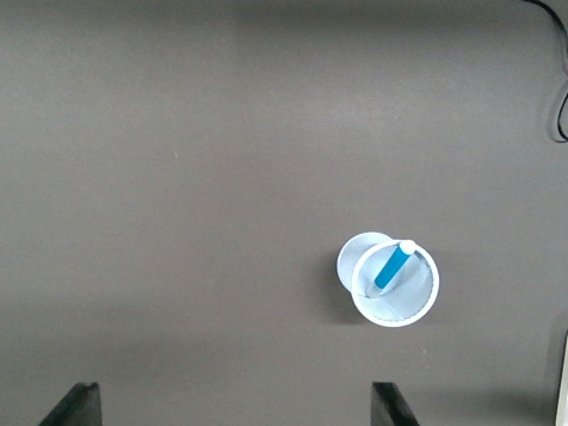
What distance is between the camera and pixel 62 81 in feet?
1.744

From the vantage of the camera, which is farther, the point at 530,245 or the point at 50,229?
the point at 530,245

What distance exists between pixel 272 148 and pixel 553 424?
508 millimetres

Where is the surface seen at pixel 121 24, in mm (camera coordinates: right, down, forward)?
(-188, -217, 531)

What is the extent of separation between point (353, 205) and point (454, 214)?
123 mm

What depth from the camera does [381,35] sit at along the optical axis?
0.551 meters

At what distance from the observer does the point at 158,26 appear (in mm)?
534

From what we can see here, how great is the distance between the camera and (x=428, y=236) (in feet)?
1.878

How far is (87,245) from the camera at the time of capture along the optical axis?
54.8 cm

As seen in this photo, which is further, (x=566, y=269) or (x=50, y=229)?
(x=566, y=269)

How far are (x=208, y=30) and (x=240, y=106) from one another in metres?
0.094

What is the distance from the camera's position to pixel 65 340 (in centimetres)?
55.6

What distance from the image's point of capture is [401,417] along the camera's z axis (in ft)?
0.408

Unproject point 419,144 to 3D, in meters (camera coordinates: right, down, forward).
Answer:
(0.160, -0.080, 0.563)

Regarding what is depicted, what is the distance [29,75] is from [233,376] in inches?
17.25

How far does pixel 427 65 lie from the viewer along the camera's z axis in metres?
0.557

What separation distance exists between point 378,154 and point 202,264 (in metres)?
0.250

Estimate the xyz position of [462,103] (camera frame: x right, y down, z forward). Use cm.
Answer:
(21.0, -12.9, 56.2)

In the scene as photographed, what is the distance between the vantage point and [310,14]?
1.784 feet

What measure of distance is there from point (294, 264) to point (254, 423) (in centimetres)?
21.4
